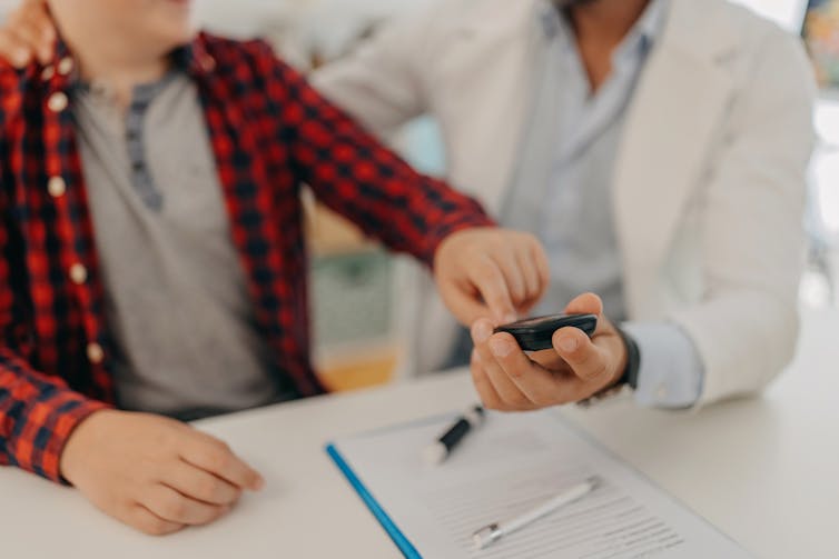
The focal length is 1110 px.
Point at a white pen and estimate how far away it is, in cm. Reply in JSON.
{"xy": [533, 513], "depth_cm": 92.0}
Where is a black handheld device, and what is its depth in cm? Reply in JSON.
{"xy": [545, 329], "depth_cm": 87.3}
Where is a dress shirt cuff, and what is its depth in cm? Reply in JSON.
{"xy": [665, 366], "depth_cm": 106.9}
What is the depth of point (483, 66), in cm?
142.7
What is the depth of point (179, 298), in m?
1.213
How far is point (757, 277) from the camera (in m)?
1.188
